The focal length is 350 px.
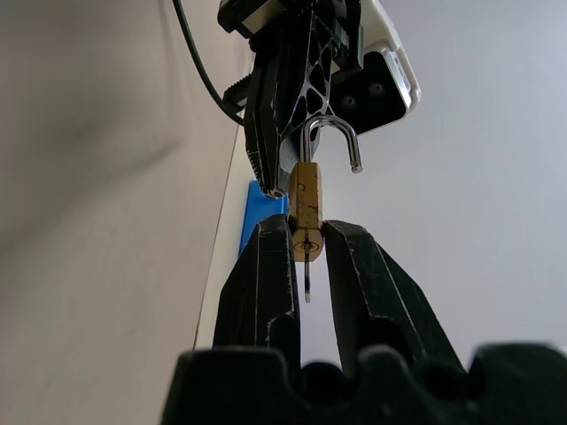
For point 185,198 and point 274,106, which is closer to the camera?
point 274,106

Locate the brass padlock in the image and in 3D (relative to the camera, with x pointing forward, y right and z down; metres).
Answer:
[306, 200], at (0.111, 0.008, -0.004)

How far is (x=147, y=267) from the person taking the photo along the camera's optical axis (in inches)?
9.05

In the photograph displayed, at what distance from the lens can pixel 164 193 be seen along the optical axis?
0.832 feet

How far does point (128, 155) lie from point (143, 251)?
0.062 m

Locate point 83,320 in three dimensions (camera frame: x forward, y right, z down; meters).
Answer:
(0.170, -0.097, 0.053)

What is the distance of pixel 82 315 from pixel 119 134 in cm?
9.9

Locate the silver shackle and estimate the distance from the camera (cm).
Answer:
[352,144], 14.3 cm

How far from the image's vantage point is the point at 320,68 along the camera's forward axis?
0.449ft

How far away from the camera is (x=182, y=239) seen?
0.960 feet

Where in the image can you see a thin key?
(306, 281)

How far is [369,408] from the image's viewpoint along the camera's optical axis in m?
0.051

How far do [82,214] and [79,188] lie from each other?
0.043ft

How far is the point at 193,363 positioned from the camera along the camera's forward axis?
0.058 m

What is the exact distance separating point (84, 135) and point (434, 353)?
17.4 cm

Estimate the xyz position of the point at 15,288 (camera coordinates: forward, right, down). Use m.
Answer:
(0.134, -0.103, 0.030)

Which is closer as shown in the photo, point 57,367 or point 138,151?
point 57,367

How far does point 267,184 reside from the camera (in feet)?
0.388

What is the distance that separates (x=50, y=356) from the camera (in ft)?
0.496

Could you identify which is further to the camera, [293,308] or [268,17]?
[268,17]
